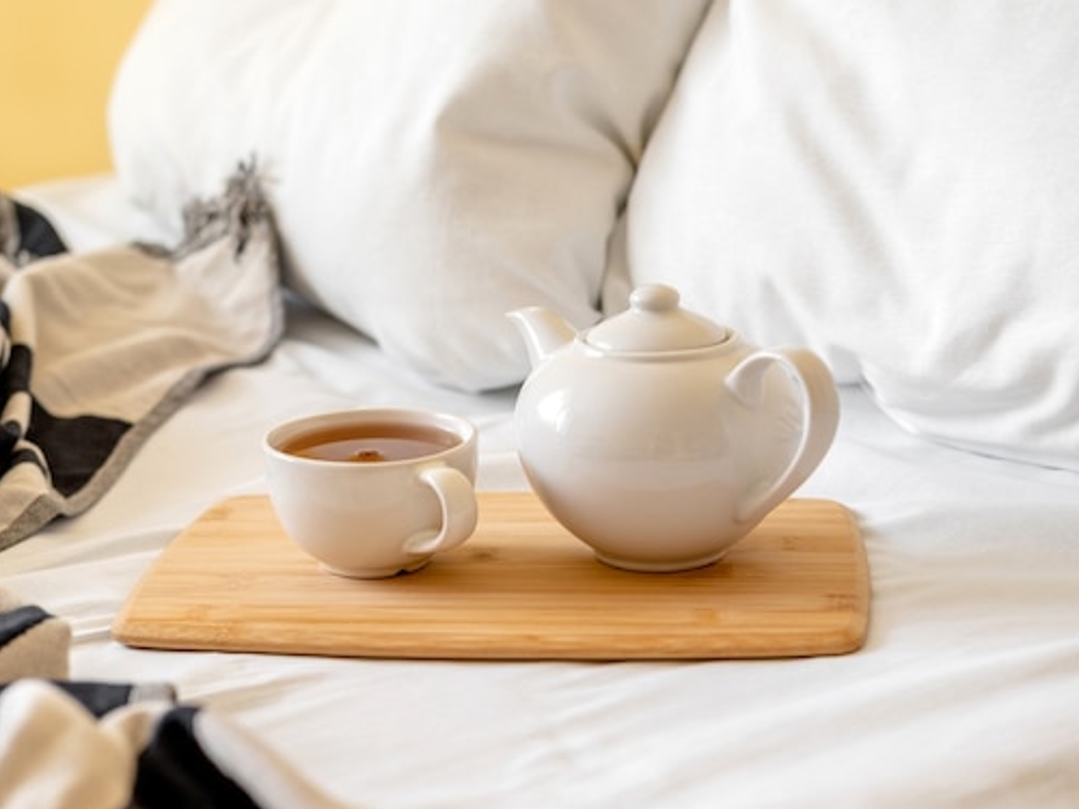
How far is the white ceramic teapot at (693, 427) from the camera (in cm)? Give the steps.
Edges: (515, 425), (839, 425)
Physical span ≈ 14.1 cm
Span in pixels = 839 - 515 = 324 px
Focal length ≈ 1550 px
Depth = focal length · physical span / span in pixels = 1550 · 14.1 / 324 = 67.5 cm
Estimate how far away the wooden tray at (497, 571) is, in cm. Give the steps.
Edges: (144, 575), (873, 590)
Physical span ≈ 32.2 cm
Span in pixels = √((873 - 144)² + (590 - 575)²) = 729 px
Depth = focal length · physical span / span in pixels = 1550 · 32.2 / 729 = 68.5 cm
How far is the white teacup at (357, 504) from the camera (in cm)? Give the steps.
Edges: (268, 494), (476, 494)
Physical span ≈ 9.2 cm
Span in pixels = 476 - 268 = 208 px
Depth = focal length · physical span / span in pixels = 1550 · 9.2 / 208 = 68.6 cm
